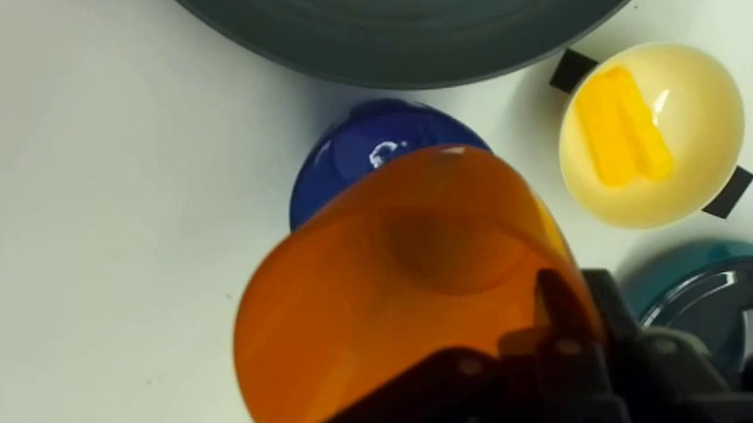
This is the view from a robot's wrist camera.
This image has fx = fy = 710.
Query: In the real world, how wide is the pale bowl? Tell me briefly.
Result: 7.9 centimeters wide.
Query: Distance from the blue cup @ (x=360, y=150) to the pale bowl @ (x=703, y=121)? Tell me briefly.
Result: It comes to 16.5 centimeters.
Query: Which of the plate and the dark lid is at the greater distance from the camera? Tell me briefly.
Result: The dark lid is farther.
